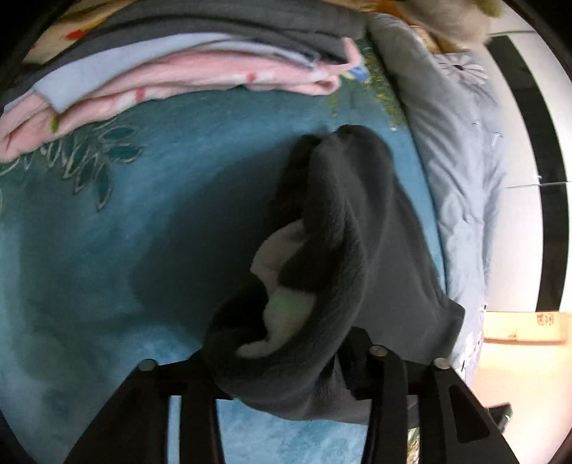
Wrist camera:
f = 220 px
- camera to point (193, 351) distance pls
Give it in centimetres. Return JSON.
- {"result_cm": 11.9}
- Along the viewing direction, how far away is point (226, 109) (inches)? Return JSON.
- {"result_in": 5.5}
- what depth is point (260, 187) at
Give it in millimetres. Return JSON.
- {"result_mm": 155}
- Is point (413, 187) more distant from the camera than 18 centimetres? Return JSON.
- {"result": true}
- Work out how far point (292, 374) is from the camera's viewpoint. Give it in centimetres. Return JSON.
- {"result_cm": 6.2}
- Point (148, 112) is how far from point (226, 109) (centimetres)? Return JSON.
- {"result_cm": 6.0}
